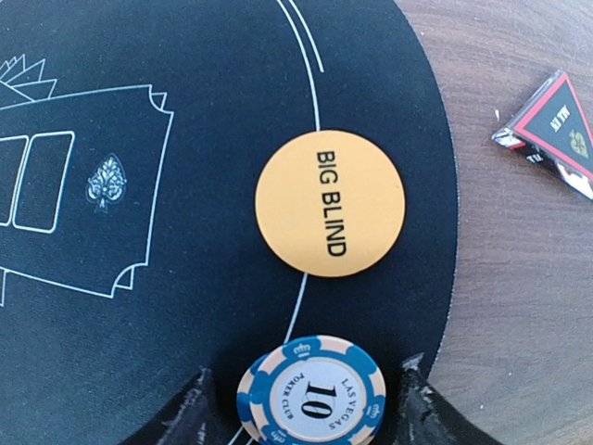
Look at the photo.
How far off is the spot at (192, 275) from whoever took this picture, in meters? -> 0.100 m
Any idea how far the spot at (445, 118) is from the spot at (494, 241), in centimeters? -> 5.0 cm
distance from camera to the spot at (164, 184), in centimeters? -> 10.6 cm
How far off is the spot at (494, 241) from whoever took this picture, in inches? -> 4.0 in
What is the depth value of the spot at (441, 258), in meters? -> 0.099 m
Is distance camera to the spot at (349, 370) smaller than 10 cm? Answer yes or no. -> yes
